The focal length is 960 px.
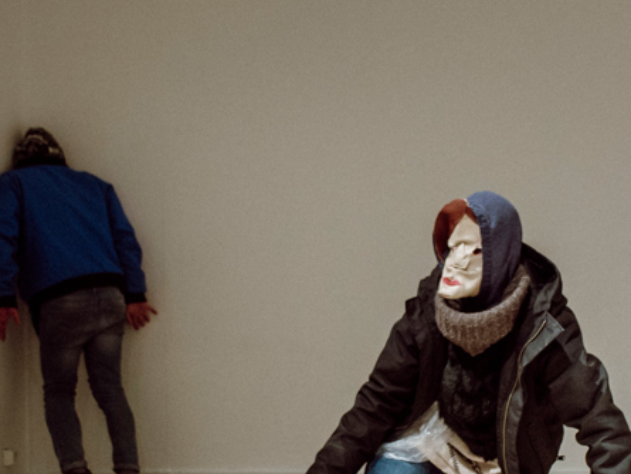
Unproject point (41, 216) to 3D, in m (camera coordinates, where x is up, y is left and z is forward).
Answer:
(0.08, 1.05, 3.78)

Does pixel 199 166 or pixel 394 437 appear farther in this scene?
pixel 199 166

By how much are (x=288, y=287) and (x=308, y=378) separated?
38cm

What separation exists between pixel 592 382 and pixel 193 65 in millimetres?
2561

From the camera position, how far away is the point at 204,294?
3992 millimetres

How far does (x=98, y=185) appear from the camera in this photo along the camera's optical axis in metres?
3.96

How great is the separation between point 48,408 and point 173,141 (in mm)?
1190

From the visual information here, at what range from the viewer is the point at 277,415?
389 cm

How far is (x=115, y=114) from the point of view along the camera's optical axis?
4145mm

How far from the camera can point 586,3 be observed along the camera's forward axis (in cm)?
381

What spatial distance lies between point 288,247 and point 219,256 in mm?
295

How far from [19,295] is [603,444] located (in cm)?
274

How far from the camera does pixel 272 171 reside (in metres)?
3.98

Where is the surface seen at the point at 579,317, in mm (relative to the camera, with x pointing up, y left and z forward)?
(-311, -1024, 3656)

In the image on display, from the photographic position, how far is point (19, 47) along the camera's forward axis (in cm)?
422

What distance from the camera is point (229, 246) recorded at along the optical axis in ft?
13.1

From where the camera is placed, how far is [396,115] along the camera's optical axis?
154 inches

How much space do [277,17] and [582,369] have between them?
2.46 metres

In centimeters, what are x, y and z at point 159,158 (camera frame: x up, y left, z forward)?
(33, 65, 408)

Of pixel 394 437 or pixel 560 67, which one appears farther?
pixel 560 67
